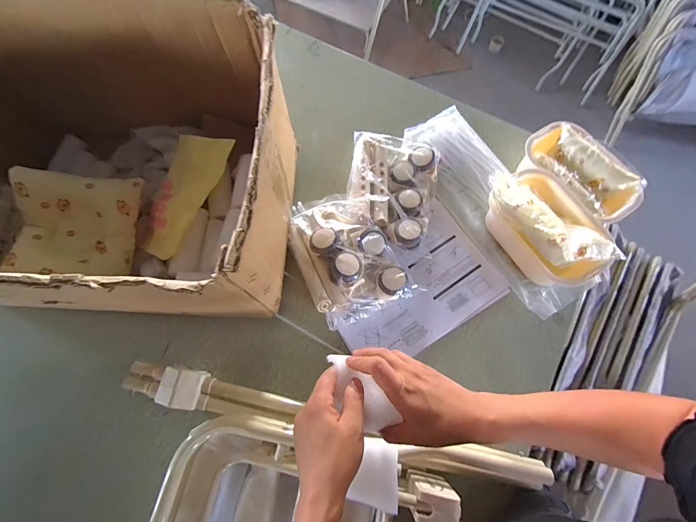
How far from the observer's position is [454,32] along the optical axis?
187.4 centimetres

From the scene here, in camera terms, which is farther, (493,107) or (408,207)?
(493,107)

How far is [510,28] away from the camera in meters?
1.812

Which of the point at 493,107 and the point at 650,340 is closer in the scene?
the point at 650,340

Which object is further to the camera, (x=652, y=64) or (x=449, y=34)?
(x=449, y=34)

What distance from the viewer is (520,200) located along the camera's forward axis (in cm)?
48.9

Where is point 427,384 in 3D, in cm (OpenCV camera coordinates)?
(8.2, 12.9, 34.4)

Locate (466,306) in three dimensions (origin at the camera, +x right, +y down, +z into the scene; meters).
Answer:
(0.206, 0.079, 0.575)

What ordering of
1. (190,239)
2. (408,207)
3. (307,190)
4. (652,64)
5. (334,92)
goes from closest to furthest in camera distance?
(190,239), (408,207), (307,190), (334,92), (652,64)

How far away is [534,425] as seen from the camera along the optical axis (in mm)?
313

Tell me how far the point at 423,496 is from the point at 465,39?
2173 mm

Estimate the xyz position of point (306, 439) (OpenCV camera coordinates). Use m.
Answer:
(-0.039, 0.168, 0.310)

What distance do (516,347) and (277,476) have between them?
16.57 inches

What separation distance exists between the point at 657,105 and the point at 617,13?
0.592 metres

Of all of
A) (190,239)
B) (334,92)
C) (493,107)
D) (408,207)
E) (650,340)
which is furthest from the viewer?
(493,107)

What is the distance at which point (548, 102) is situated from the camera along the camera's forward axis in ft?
5.888

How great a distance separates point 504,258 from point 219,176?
0.506m

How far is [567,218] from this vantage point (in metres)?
0.558

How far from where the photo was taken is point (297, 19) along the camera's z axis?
1978 mm

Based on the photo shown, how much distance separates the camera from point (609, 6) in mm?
1680

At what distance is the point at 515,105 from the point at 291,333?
1909 millimetres

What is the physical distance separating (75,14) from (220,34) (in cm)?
20.1

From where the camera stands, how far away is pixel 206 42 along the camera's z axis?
0.457 meters
